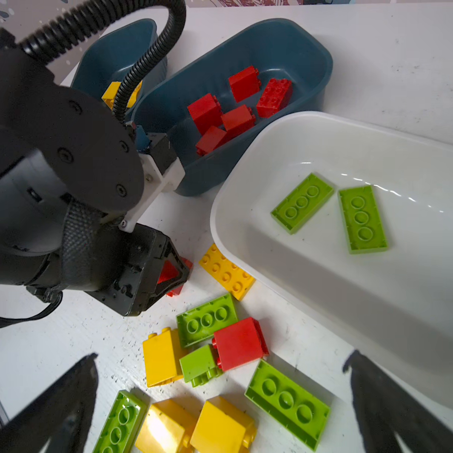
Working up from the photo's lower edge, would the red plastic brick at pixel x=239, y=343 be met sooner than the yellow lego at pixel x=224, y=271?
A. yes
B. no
A
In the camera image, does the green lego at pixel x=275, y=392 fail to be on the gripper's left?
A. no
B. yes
B
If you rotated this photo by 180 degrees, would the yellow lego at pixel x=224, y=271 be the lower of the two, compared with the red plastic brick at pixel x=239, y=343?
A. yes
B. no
A
